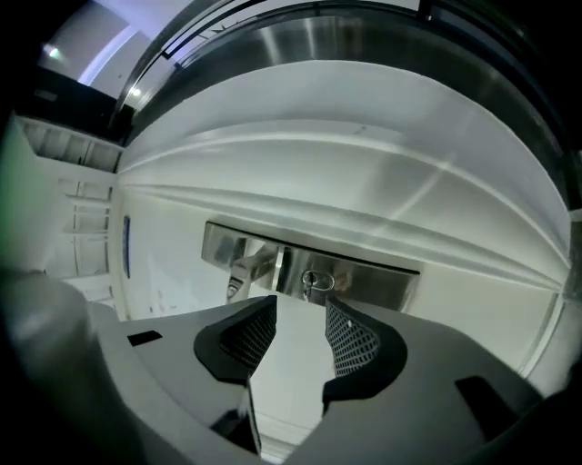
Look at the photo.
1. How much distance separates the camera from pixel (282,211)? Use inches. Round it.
6 in, roughly.
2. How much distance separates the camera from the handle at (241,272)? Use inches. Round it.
5 in, roughly.
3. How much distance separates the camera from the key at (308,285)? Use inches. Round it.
7 in, roughly.
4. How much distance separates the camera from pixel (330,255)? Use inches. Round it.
6 in, roughly.
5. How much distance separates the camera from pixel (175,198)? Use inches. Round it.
8 in, roughly.
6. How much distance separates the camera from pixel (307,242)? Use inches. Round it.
7 in, roughly.
